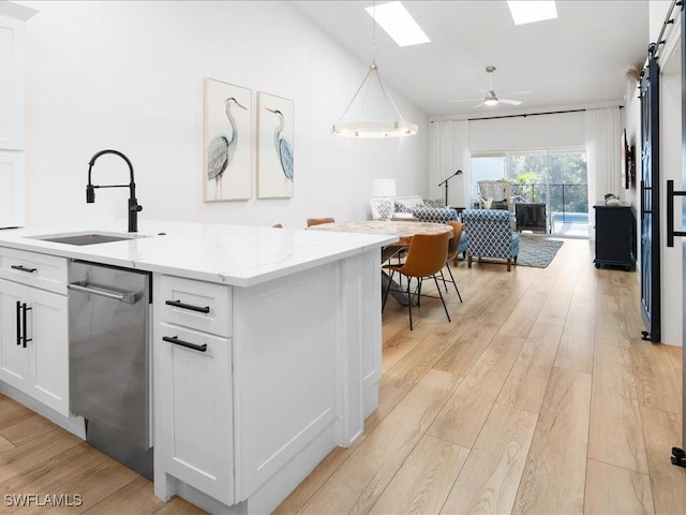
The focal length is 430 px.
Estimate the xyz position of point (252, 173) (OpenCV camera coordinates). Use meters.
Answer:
(-1.00, -0.93, 4.80)

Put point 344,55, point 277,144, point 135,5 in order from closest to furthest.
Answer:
point 135,5, point 277,144, point 344,55

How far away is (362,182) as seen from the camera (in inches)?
283

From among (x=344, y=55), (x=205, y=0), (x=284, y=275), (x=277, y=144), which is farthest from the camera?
(x=344, y=55)

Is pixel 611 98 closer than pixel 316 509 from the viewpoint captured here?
No

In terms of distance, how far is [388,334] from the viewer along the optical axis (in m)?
3.41

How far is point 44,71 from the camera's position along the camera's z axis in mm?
2916

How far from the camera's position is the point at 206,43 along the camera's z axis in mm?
4156

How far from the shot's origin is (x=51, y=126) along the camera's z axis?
2.98 m

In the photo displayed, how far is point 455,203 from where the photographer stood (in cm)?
1037

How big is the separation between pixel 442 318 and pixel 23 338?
117 inches

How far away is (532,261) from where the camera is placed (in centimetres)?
660

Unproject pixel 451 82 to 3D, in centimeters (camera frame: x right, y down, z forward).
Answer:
(201, -323, 802)

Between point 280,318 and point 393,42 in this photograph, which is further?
point 393,42

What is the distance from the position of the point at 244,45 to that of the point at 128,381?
13.4 feet

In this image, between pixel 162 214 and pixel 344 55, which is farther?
pixel 344 55

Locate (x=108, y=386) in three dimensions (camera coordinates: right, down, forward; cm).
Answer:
(-87, 48, 161)

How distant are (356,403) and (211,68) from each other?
364 centimetres

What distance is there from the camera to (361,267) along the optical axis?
1947 millimetres

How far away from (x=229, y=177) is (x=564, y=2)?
451 centimetres

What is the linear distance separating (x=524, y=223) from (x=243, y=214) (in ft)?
23.9

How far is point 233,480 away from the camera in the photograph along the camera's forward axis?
1.32 meters

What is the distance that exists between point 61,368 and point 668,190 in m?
2.52
